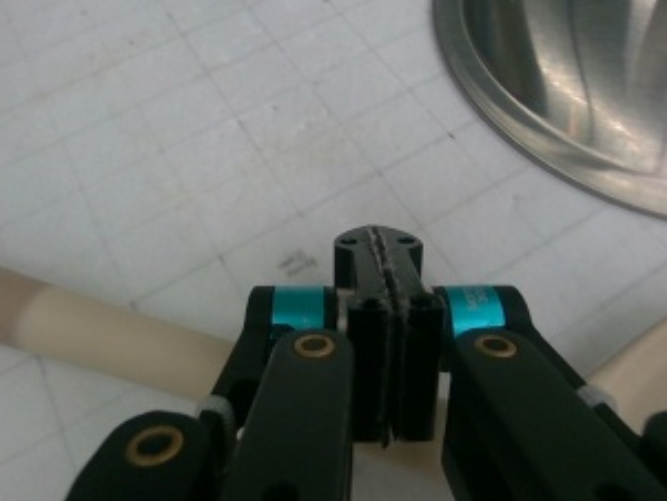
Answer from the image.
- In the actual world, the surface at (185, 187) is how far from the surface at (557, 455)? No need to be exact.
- 11cm
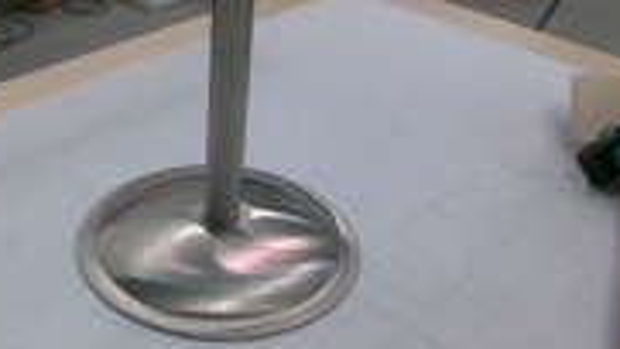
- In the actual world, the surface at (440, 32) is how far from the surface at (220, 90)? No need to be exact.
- 39cm
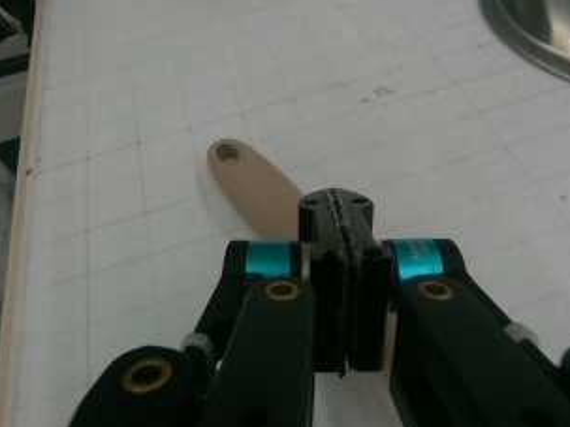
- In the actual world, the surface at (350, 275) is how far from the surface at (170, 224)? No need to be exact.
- 10cm
